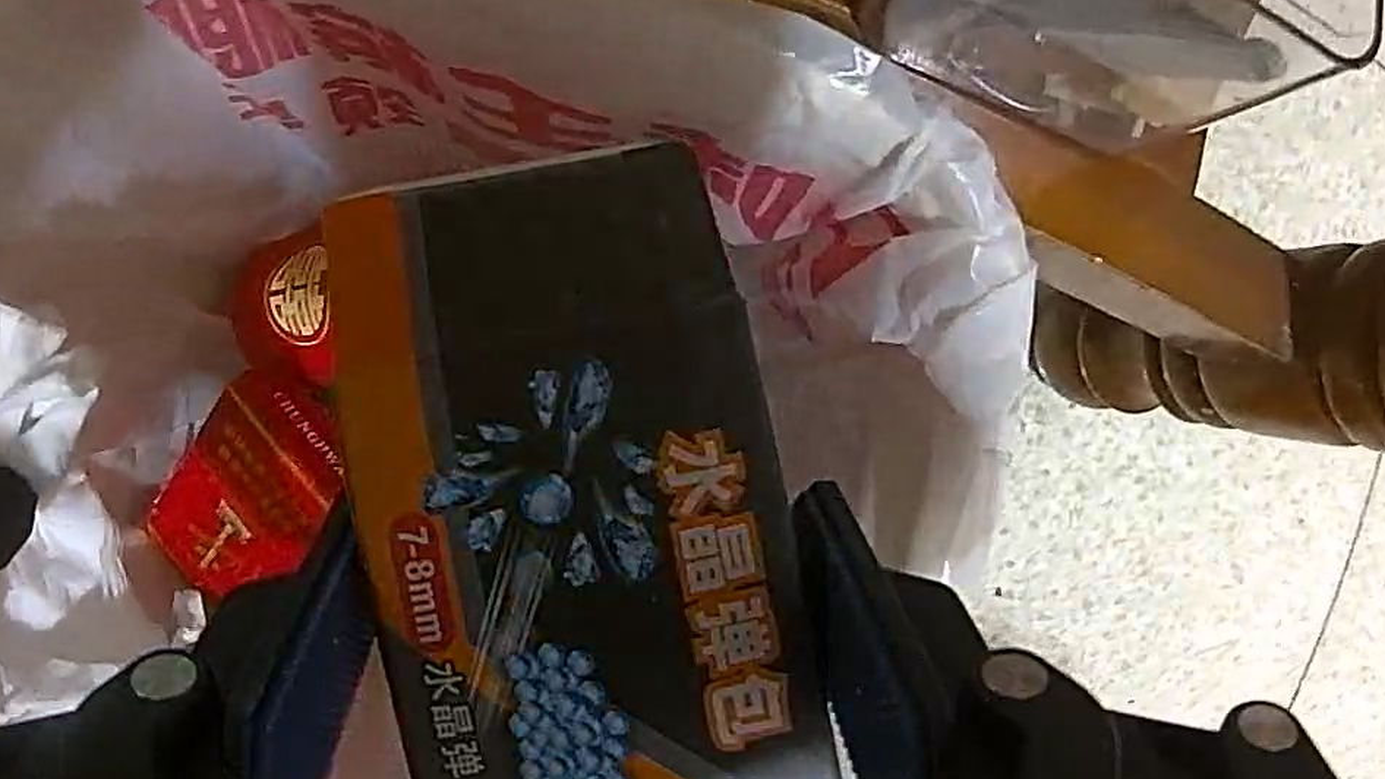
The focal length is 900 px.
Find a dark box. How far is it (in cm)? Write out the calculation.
Location: (580, 501)
Edges: (368, 573), (788, 496)
Size in pixels = sqrt((788 - 368)**2 + (573 - 496)**2) = 427 px
Actual size ~ 5.0 cm
Distance from the camera = focal length * actual size / size in pixels = 900 * 5.0 / 427 = 10.5 cm
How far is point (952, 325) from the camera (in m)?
0.140
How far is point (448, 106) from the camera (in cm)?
20.1
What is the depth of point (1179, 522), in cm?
35.8
